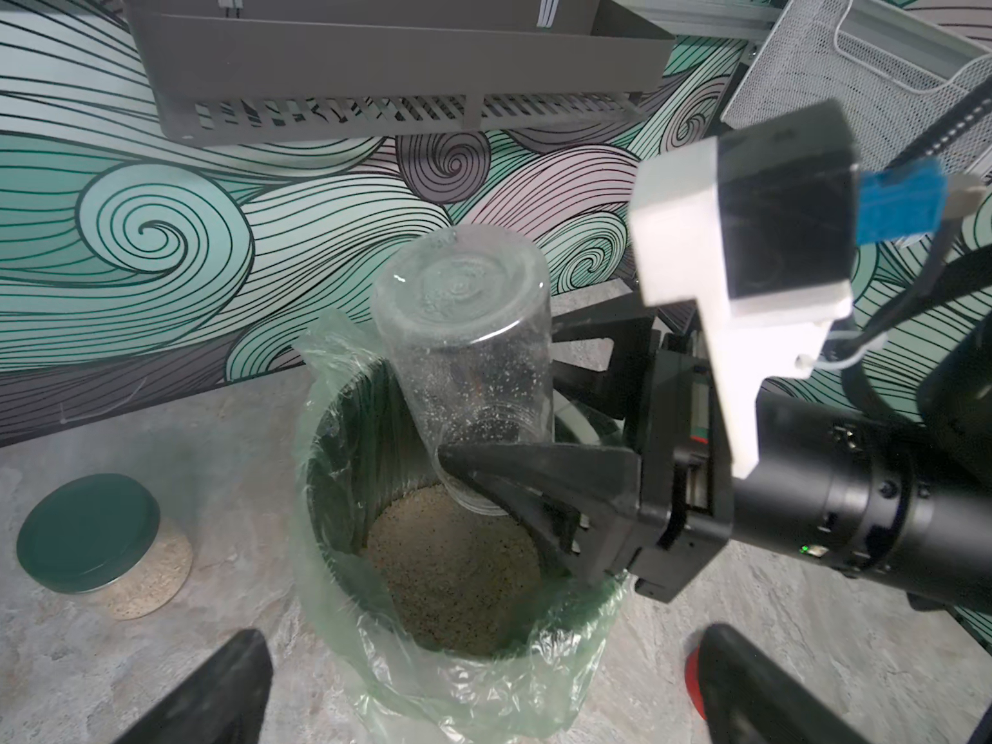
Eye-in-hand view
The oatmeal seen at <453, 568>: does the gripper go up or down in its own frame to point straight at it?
In the gripper's frame, the vertical direction toward the oatmeal seen at <453, 568> is down.

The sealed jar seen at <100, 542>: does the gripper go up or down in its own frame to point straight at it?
In the tool frame, pointing straight at the sealed jar seen at <100, 542> requires the gripper to move down.

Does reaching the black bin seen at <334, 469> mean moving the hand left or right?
Should be left.

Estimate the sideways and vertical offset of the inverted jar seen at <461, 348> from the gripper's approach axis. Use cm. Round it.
Move the gripper 1 cm to the left and 4 cm up.

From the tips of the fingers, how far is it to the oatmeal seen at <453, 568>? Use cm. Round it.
That's about 34 cm.

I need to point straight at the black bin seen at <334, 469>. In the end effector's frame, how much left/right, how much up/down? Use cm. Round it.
The in-plane displacement from the gripper axis to the black bin seen at <334, 469> amounts to 9 cm to the left and 7 cm down.

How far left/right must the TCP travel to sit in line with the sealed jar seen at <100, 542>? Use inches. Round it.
About 11 in to the left, I think.

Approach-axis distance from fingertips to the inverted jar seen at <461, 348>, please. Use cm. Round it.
7 cm or so.

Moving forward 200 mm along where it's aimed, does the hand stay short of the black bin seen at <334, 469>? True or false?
false

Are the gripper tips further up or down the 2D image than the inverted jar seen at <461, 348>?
In the 2D image, the gripper tips appear further down.

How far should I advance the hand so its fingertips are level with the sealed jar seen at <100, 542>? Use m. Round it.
0.18 m forward.

